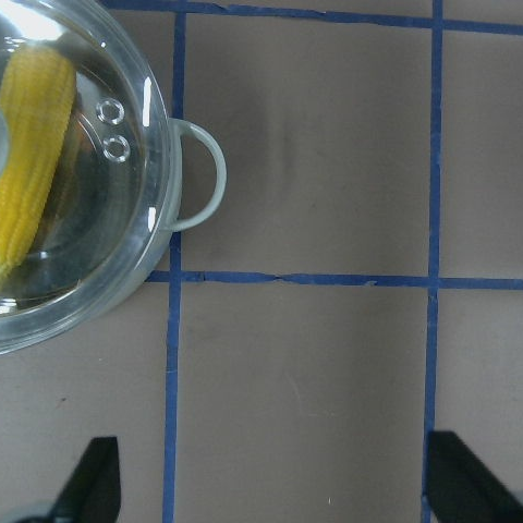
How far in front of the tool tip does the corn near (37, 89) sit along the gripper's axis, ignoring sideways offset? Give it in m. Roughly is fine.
0.20
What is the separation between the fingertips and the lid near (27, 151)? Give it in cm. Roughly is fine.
28
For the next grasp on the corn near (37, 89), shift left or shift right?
left
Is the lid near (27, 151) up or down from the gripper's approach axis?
up
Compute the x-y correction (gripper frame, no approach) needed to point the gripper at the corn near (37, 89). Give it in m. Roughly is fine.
0.15 left and 0.16 up
